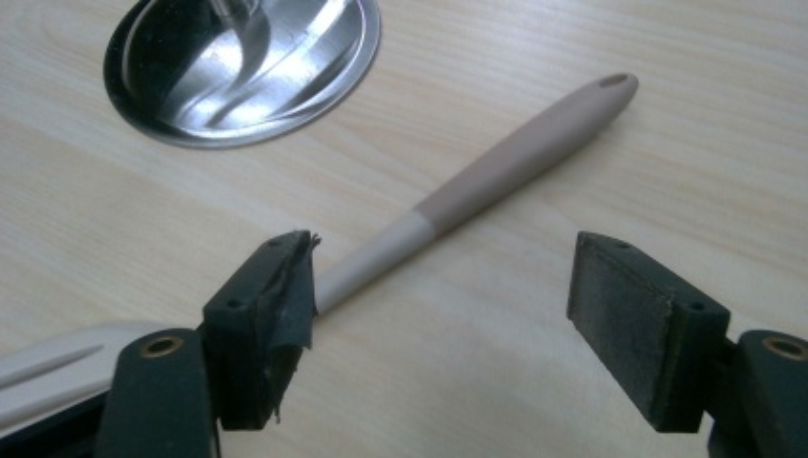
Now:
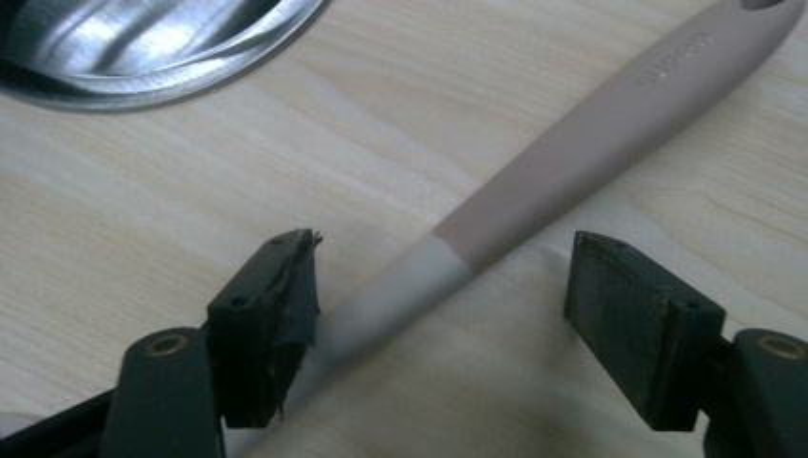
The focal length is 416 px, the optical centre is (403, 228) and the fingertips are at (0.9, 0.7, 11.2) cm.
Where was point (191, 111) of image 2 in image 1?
[267, 149]
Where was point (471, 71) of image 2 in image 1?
[441, 125]
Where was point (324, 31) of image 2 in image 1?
[351, 104]
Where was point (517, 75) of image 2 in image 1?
[470, 126]
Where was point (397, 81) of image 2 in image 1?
[395, 131]
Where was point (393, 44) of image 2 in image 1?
[393, 111]
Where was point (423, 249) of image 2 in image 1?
[406, 222]
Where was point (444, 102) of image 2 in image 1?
[424, 142]
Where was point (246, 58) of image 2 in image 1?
[302, 118]
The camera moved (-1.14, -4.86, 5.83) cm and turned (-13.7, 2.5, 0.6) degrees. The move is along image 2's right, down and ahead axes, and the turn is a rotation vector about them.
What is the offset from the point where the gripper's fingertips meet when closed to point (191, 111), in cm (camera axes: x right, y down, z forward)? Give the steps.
In image 1: (267, 149)
Lens distortion: small
With the camera's turn undone = (267, 149) rotated by (13.7, -2.5, -0.6) degrees = (233, 38)
Shift in y = 38 - 111 = -73 px
Pixels from centre = 38 - 228 = -190 px
Depth = (focal length * move down - pixels from centre * move ahead) / shift = (416 * (-4.86) - (-190) * 5.83) / (-73) = (-2021.76 - (-1107.7)) / (-73) = -914.06 / (-73) = 12.5 cm
Right of the camera = (x - centre x) * depth / focal length = (191 - 403) * 12.5 / 416 = -6.4 cm
Down from the camera = (y - centre y) * depth / focal length = (111 - 228) * 12.5 / 416 = -3.5 cm
From the fingertips = (right, down, depth) - fingertips = (-6.4, -3.5, 12.5) - (0.9, 0.7, 11.2) = (-7.3, -4.2, 1.3) cm
Is that point where the fingertips would close? no
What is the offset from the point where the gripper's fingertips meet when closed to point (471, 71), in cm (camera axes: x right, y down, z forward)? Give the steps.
In image 1: (441, 125)
Lens distortion: small
With the camera's turn undone = (441, 125) rotated by (13.7, -2.5, -0.6) degrees = (424, 11)
Shift in y = 11 - 71 = -60 px
Pixels from centre = 11 - 228 = -217 px
Depth = (focal length * move down - pixels from centre * move ahead) / shift = (416 * (-4.86) - (-217) * 5.83) / (-60) = (-2021.76 - (-1265.11)) / (-60) = -756.65 / (-60) = 12.6 cm
Right of the camera = (x - centre x) * depth / focal length = (471 - 403) * 12.6 / 416 = 2.1 cm
Down from the camera = (y - centre y) * depth / focal length = (71 - 228) * 12.6 / 416 = -4.8 cm
From the fingertips = (right, down, depth) - fingertips = (2.1, -4.8, 12.6) - (0.9, 0.7, 11.2) = (1.2, -5.5, 1.4) cm
Is that point where the fingertips would close? no
